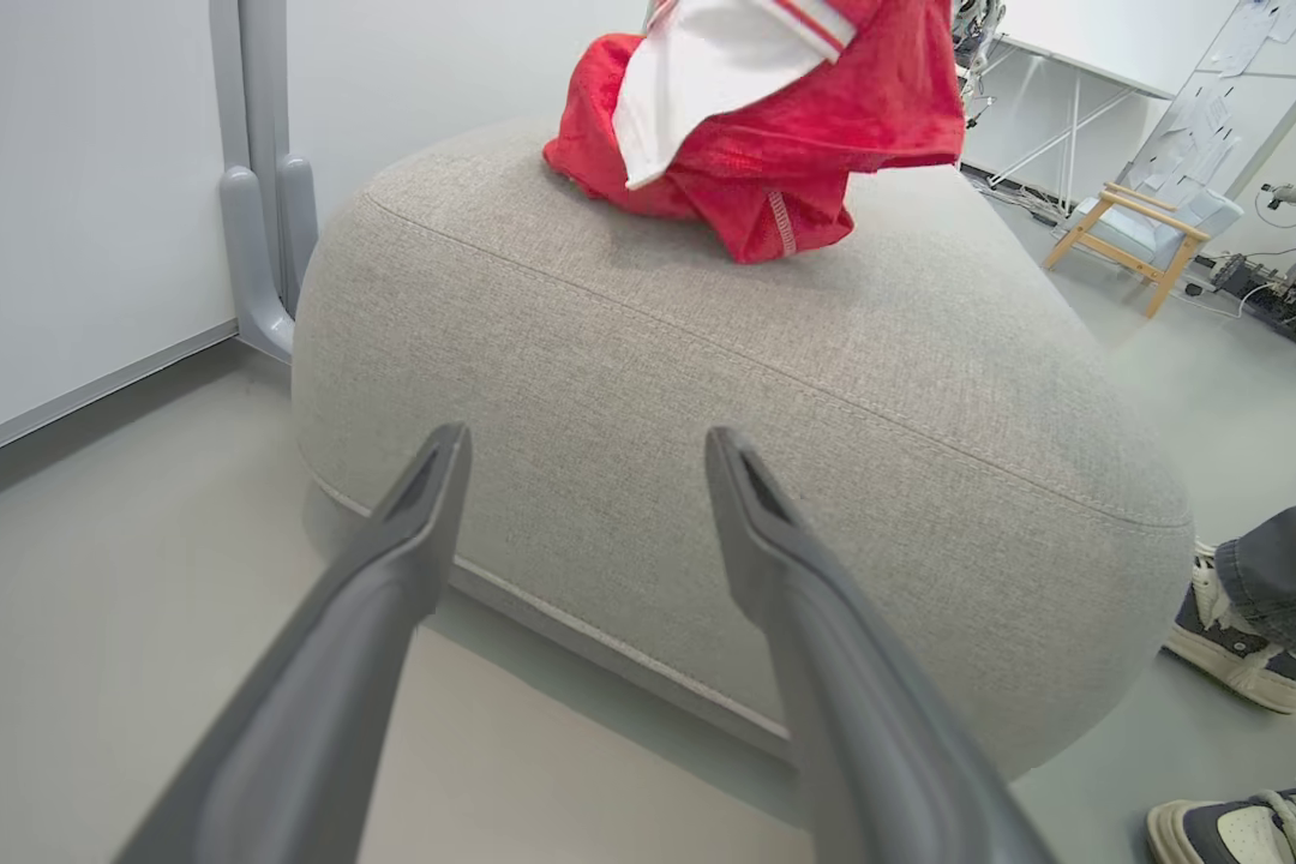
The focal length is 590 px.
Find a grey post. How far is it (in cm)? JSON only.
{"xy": [258, 180], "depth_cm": 57.1}
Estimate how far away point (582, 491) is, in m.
0.327
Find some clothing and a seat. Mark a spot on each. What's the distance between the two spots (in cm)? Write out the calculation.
Clothing: at (762, 131), depth ≈ 27.7 cm
Seat: at (762, 396), depth ≈ 29.0 cm
Offset in the image plane ≈ 12.6 cm
Depth offset = 29.0 - 27.7 = 1.3 cm
Straight-line distance = √(offset in the image plane² + depth offset²) = √(12.6² + 1.3²) = 12.7 cm
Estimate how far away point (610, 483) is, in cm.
31.9
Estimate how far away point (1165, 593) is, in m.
0.278
